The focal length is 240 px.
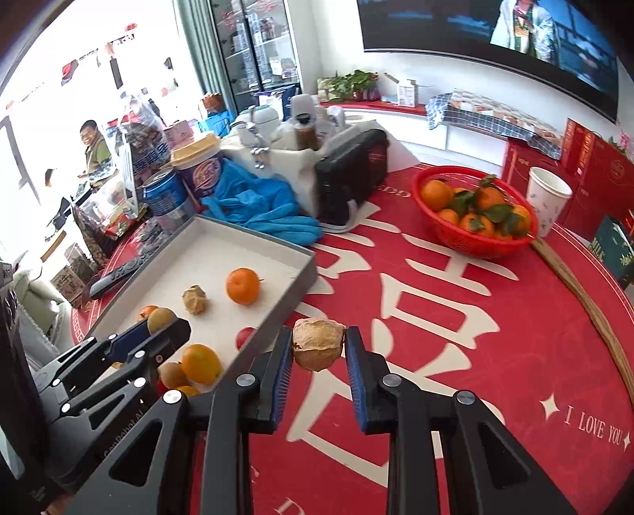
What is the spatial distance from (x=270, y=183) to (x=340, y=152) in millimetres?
98

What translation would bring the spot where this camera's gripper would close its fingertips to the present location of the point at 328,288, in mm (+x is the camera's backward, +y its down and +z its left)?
(-115, -19, -8)

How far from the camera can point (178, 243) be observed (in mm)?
300

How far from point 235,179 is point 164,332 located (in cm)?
25.3

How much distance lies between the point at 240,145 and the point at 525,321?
416 mm

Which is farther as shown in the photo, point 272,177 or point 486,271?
point 272,177

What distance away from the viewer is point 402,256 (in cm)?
25.8

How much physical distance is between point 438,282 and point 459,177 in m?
0.18

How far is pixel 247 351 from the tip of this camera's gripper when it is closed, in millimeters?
78

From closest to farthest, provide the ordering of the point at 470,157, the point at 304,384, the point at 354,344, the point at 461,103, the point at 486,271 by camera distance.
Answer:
the point at 354,344 → the point at 304,384 → the point at 486,271 → the point at 461,103 → the point at 470,157

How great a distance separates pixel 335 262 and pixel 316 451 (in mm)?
187

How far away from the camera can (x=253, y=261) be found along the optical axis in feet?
0.92

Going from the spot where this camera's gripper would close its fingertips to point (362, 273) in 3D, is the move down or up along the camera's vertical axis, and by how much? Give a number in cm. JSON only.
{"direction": "up", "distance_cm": 3.4}

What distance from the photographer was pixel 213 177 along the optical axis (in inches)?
12.23

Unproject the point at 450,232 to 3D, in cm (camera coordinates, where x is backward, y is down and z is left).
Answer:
(-21.8, -3.9, -13.2)

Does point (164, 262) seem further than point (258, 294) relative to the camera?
Yes

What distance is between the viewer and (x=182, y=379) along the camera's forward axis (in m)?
0.17

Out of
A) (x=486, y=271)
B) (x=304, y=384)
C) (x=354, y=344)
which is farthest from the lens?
(x=486, y=271)

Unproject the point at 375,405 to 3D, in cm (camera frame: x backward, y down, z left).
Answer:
(-6.8, 4.3, -1.8)

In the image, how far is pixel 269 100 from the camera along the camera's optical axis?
153.3 centimetres

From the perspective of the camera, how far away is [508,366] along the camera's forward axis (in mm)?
155

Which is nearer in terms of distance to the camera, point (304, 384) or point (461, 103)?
point (304, 384)

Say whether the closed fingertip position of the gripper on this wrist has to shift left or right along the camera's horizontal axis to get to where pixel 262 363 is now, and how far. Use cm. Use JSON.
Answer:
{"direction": "left", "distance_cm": 2.4}

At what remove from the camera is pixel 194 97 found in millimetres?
1763

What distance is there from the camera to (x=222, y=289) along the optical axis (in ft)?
0.85

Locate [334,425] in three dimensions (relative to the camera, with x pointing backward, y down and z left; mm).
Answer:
(-156, 115, -11)

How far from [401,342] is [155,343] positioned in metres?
0.19
